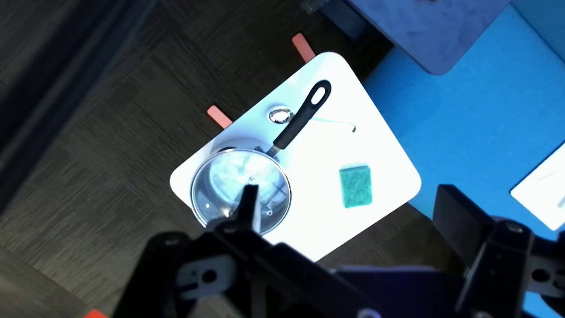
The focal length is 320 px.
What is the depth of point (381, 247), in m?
1.38
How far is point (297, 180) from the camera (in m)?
0.66
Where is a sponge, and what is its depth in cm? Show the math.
Pixel: (355, 188)
Endpoints: (354, 166), (358, 206)
Apparent size = sqrt((358 - 354)**2 + (206 - 166)**2) = 40 px
Actual size ~ 8.6 cm
Depth = focal length * actual size / apparent size = 320 * 8.6 / 40 = 68.8 cm
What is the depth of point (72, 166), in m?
1.23
